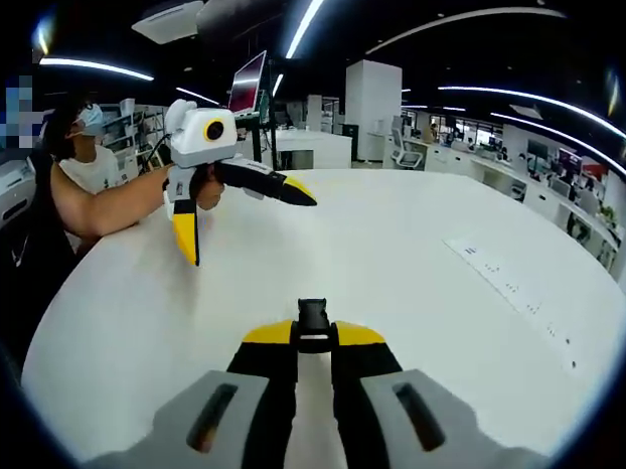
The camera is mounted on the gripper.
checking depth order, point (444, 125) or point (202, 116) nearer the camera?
Point (202, 116)

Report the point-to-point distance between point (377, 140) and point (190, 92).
5.24 metres

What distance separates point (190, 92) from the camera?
4.23 metres

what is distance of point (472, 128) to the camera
4.08 metres

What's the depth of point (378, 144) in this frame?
4.00 metres

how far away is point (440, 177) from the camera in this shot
0.62 metres

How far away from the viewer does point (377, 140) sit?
3.97 metres

